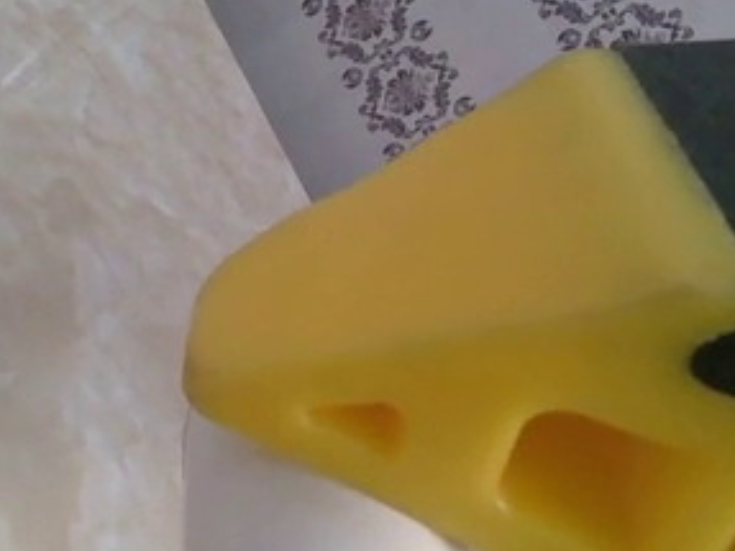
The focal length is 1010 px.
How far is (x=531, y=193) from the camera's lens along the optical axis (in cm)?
6.8

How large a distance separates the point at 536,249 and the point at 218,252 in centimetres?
42.4

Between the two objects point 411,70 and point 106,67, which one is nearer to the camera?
point 106,67

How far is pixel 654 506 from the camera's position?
63 millimetres

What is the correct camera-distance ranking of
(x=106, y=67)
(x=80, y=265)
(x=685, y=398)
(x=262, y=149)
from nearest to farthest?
(x=685, y=398) < (x=80, y=265) < (x=106, y=67) < (x=262, y=149)

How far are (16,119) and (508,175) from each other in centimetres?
35.3

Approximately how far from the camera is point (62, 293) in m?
0.356

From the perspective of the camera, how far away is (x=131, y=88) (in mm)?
490

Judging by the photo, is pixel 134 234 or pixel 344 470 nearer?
pixel 344 470

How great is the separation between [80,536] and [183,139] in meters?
0.259

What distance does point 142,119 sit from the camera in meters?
0.483

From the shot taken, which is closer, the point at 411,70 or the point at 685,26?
the point at 685,26

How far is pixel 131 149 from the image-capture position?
456 millimetres

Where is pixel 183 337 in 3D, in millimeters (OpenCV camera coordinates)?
(-76, 25, 411)

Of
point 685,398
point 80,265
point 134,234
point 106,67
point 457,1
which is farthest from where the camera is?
point 457,1

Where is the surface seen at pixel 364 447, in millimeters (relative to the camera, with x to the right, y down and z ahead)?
(0, 11, 66)

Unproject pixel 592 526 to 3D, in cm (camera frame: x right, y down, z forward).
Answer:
(1.4, 1.6, 6.5)

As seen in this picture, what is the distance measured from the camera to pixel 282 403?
0.220 ft

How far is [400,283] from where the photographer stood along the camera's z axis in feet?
0.218

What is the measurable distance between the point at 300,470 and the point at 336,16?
0.654 m

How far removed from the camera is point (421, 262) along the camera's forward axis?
67mm
